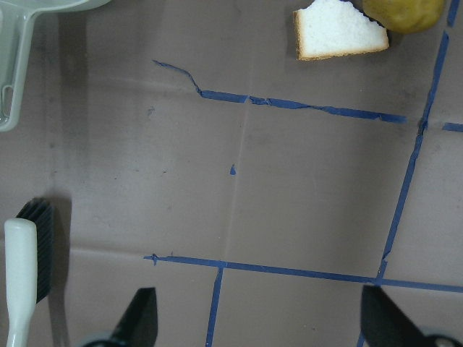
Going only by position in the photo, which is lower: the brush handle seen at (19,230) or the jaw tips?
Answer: the jaw tips
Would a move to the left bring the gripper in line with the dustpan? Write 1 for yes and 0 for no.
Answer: 1
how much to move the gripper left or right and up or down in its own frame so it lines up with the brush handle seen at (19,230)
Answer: left: 27.4 cm, then down: 4.1 cm
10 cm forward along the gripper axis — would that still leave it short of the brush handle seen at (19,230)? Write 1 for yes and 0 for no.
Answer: 1
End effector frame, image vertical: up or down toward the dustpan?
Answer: up
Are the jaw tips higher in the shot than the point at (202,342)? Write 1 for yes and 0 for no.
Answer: 1
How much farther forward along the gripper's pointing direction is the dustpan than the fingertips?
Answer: about 21.4 cm
